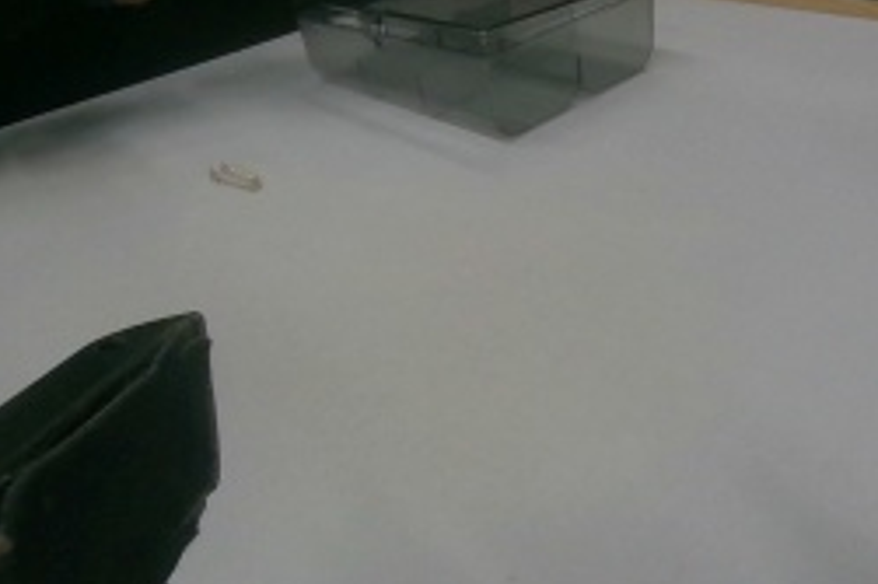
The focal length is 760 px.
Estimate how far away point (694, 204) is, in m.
0.304
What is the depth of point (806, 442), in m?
0.199
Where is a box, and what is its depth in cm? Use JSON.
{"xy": [477, 40], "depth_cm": 35.2}
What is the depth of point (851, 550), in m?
0.172
